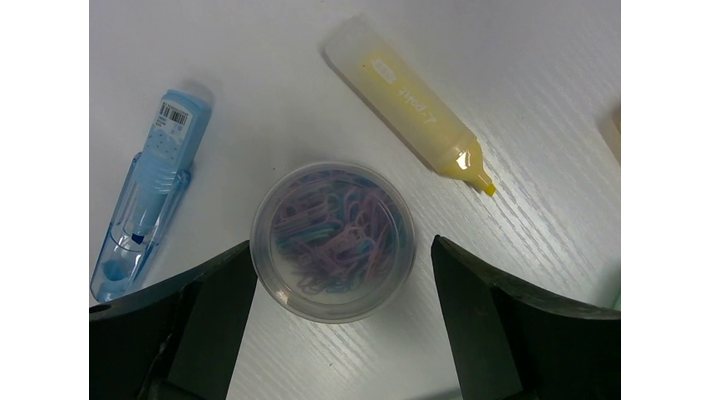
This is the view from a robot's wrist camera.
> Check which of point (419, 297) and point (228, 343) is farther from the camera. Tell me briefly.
It would be point (419, 297).
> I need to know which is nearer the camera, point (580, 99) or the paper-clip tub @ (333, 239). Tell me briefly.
The paper-clip tub @ (333, 239) is closer to the camera.
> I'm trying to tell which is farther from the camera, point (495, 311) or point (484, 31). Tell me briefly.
Looks like point (484, 31).
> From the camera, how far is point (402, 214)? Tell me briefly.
12.9 cm, roughly.
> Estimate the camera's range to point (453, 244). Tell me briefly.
Close to 13.2 cm.
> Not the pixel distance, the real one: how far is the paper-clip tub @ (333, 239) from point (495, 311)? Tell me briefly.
They're about 6.6 cm apart.
